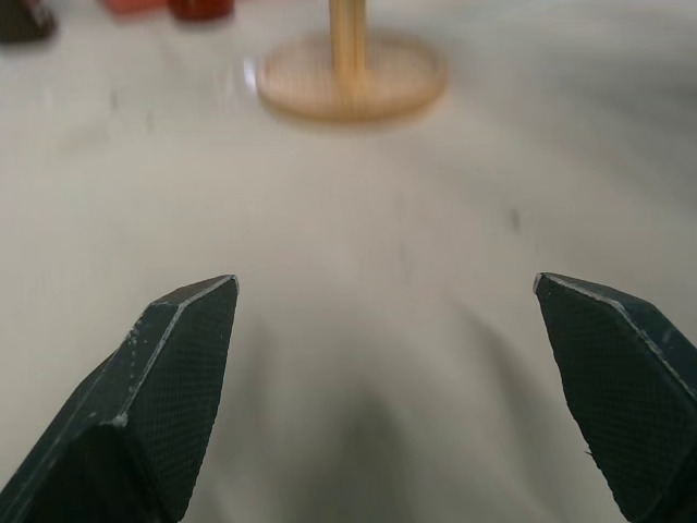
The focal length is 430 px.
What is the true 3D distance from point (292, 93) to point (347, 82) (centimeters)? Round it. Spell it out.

three centimetres

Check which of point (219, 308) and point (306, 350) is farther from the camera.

point (306, 350)

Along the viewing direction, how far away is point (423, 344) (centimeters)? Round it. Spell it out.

fourteen centimetres

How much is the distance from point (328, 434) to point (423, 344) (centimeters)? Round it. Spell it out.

four centimetres

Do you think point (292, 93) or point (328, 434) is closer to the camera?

point (328, 434)

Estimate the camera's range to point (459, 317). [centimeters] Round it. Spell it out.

fourteen centimetres

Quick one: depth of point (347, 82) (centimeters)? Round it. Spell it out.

twenty-six centimetres

